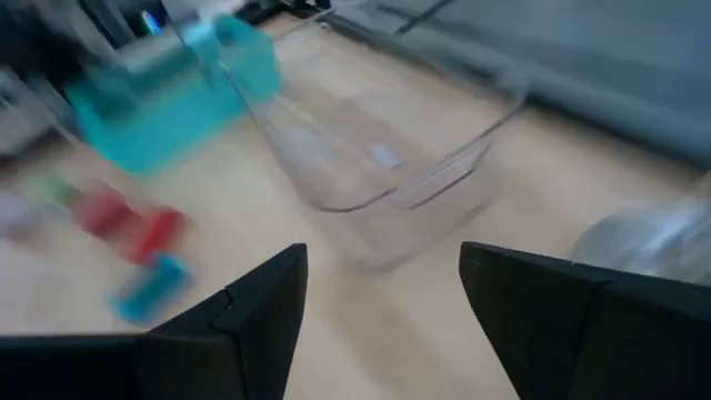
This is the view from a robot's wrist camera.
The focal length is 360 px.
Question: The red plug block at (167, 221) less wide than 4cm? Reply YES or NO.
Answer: YES

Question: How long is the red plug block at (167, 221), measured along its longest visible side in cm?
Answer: I'd guess 6.3cm.

